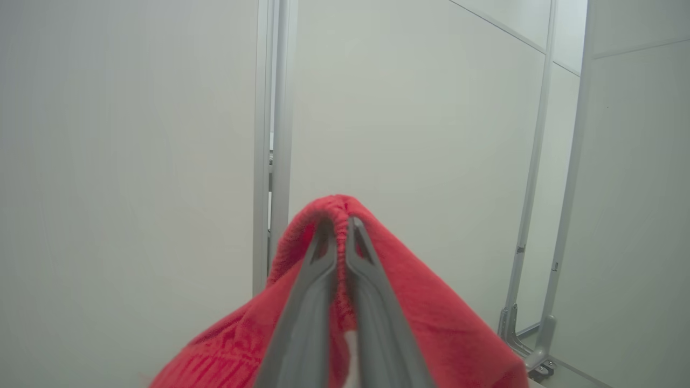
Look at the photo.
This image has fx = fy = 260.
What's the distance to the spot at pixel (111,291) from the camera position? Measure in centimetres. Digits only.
42
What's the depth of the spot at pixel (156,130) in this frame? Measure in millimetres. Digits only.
422
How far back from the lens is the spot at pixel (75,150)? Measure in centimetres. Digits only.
37
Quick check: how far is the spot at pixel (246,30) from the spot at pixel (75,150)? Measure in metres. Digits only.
0.34
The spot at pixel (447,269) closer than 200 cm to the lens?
yes
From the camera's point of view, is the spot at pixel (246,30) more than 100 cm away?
no
